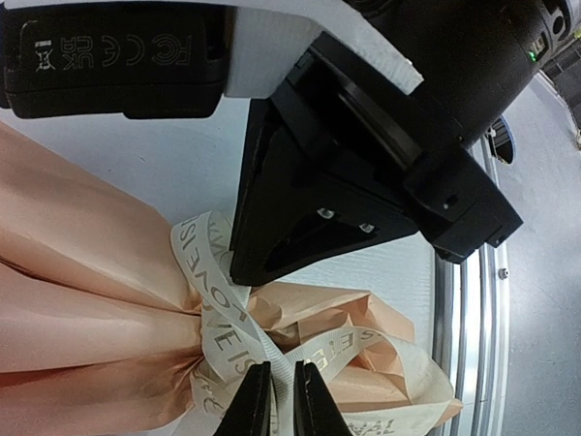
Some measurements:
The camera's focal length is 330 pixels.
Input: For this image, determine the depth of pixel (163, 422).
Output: 11.7cm.
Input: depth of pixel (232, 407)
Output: I'd say 6.8cm.
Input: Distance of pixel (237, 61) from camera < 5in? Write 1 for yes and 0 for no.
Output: 1
